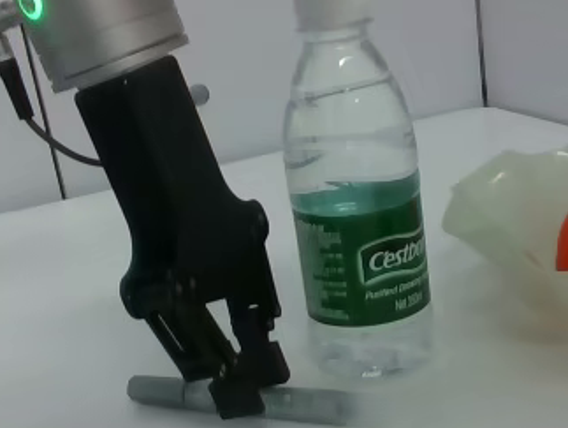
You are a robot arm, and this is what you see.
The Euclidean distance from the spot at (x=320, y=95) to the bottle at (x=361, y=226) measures 5.9 centimetres.
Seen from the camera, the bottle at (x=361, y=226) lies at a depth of 46.5 centimetres.
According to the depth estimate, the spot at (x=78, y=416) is 49.8 centimetres from the camera.
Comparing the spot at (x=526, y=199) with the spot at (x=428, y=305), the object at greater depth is the spot at (x=526, y=199).
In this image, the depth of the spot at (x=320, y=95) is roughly 45.8 centimetres.
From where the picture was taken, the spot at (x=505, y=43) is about 95.8 centimetres away.
